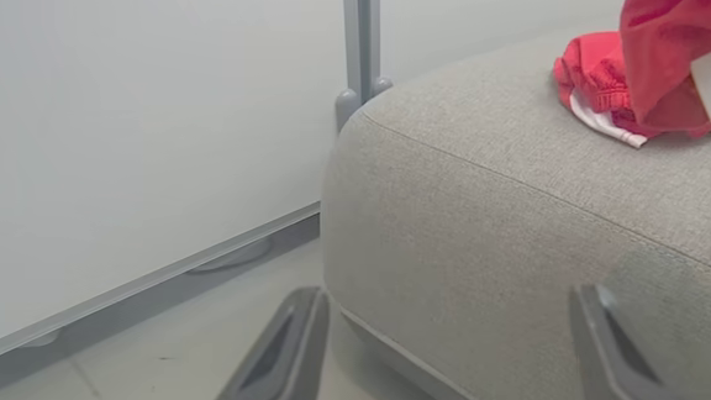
### Is pixel [469, 52] at less than 200 centimeters from the camera? Yes or no?
Yes.

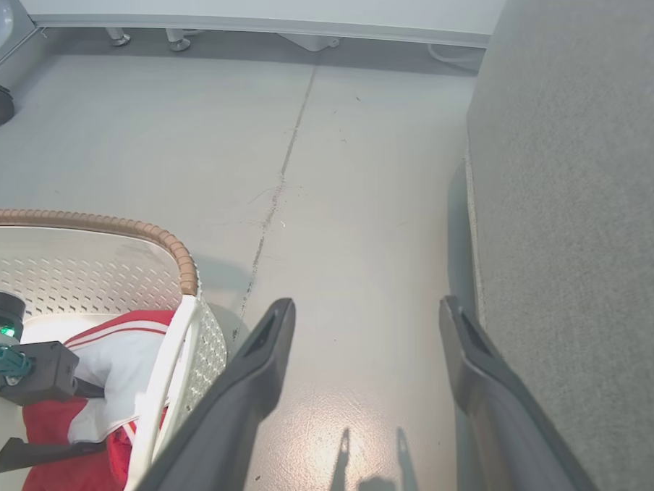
### Is pixel [372, 164] at less than 70 centimeters from the camera? Yes or no?
Yes.

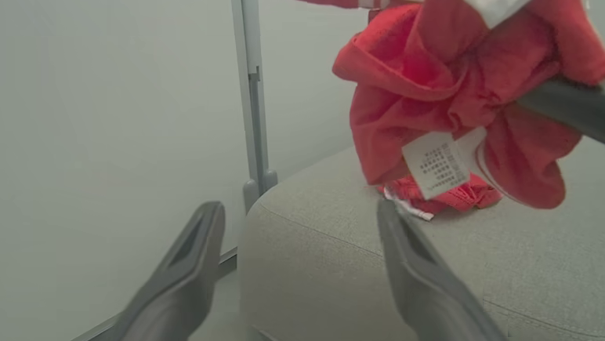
### Is pixel [416, 74] at less than 6 centimeters from the camera? Yes or no?
No.

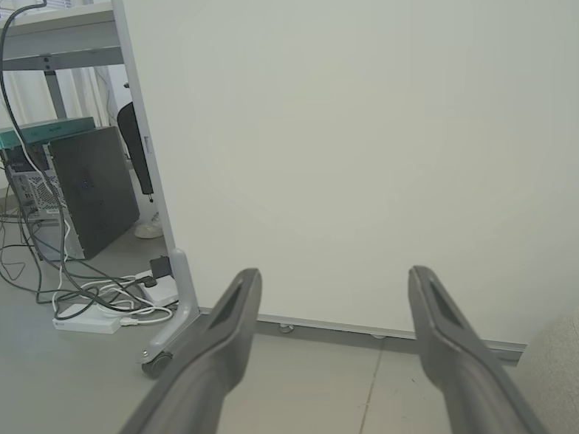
### Is pixel [82, 339] at less than 60 centimeters from the camera? Yes or no?
No.

